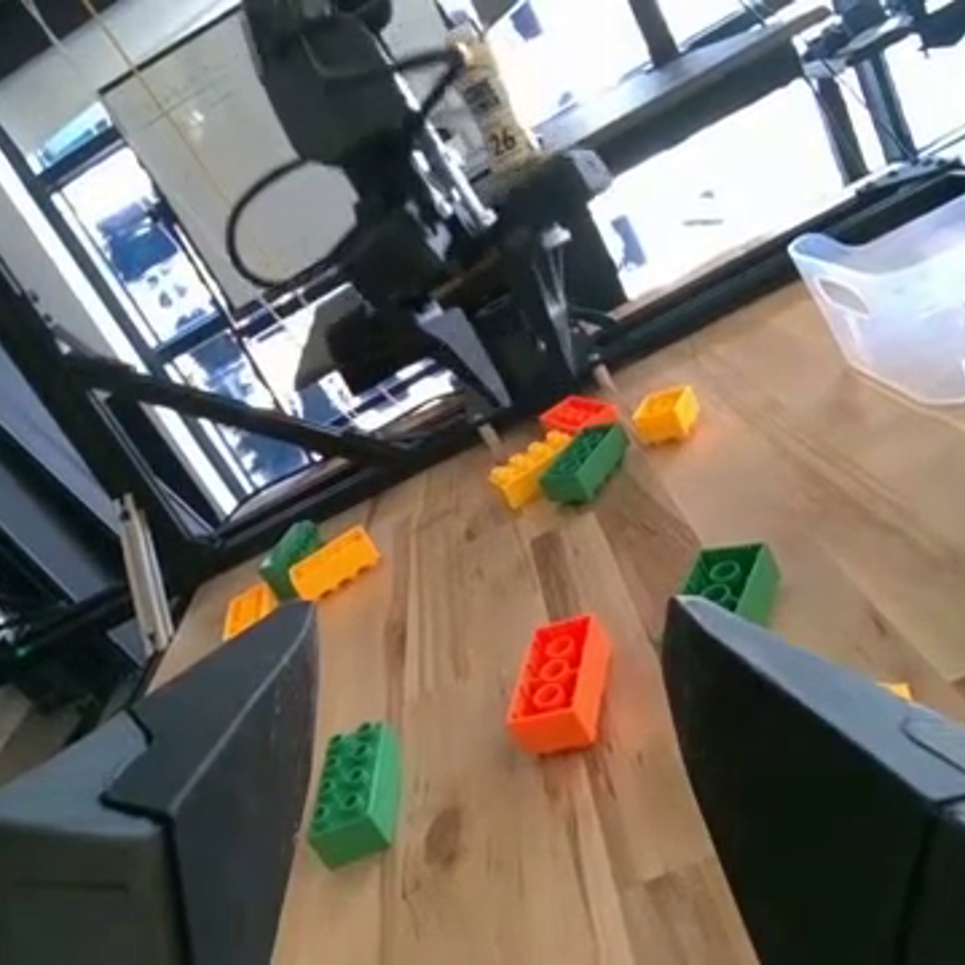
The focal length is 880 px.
Question: How far do I shift left or right to line up with the orange block @ (553,706)? Reply in plain English.
Answer: That's 4.5 cm right.

Question: Teleop check — nudging the hand 16 cm forward, would it still be short of the orange block @ (553,706)?
Answer: yes

Question: In the eye-in-hand camera, how far vertically is the green block @ (352,832) from the gripper's approach line? Reply in plain English.
Answer: 21.4 cm down in the wrist view.

